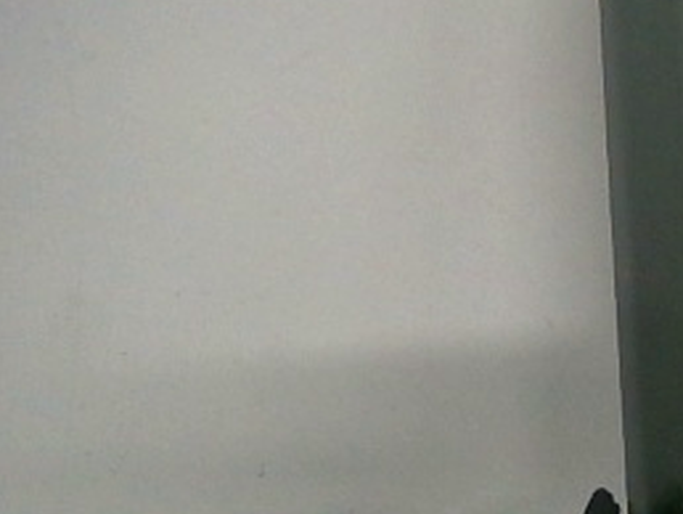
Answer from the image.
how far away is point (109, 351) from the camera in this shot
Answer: The camera is 15.8 cm from point (109, 351).
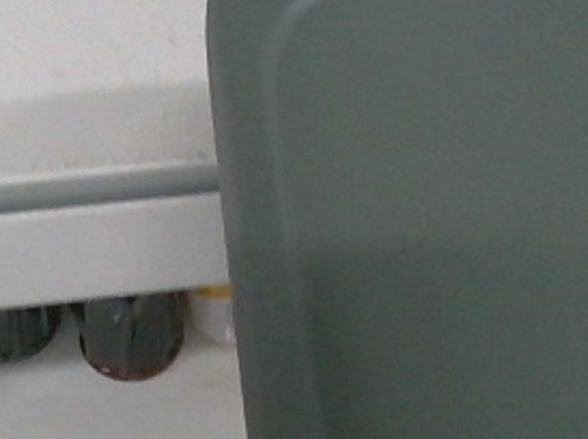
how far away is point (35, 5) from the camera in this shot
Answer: The camera is 27.6 cm from point (35, 5).
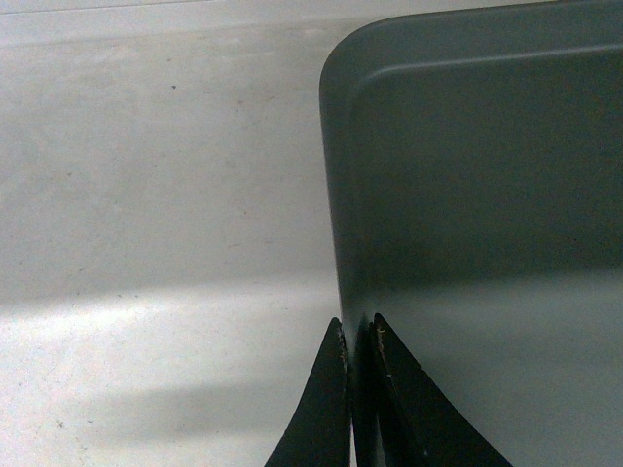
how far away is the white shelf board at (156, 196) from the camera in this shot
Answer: The camera is 22.8 cm from the white shelf board at (156, 196).
